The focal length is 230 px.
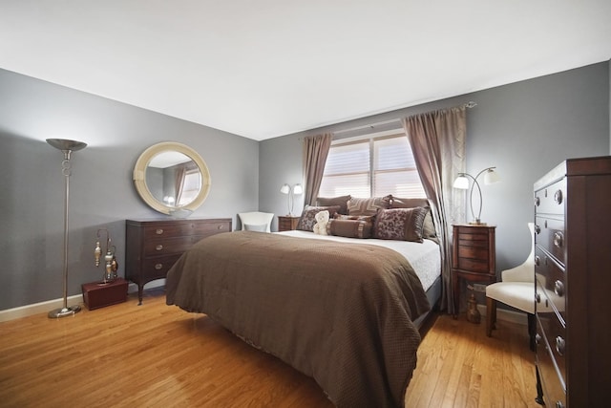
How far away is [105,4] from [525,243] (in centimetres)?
401

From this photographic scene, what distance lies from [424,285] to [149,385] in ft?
6.68

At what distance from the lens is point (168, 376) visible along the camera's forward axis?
151 centimetres

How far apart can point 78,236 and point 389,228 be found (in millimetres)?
3545

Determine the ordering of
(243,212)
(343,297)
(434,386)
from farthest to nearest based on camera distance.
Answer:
(243,212), (434,386), (343,297)

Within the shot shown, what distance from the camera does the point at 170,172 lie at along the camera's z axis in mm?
3516

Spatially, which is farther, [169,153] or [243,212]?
[243,212]

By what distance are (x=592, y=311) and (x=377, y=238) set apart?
6.07ft

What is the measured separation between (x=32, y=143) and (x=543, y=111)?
520 centimetres

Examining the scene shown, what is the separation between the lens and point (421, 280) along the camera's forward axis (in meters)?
1.86

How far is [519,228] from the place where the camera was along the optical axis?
2.38m

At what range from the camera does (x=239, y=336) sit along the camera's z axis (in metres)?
1.82

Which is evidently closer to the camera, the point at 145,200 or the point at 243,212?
the point at 145,200

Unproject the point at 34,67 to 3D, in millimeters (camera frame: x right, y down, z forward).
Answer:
(-2640, -1332, 2289)

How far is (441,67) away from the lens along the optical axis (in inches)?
87.4

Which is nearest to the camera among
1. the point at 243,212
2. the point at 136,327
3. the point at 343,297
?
the point at 343,297

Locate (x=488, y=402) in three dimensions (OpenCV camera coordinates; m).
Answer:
(1.03, 1.12, 1.32)

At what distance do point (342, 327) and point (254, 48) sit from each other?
2.19 meters

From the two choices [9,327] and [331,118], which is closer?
[9,327]

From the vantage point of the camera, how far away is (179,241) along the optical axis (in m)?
3.06

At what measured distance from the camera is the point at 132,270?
2.90 metres

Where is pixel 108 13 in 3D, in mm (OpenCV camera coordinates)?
(-1379, -1329, 1642)

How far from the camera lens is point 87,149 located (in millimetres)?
2781
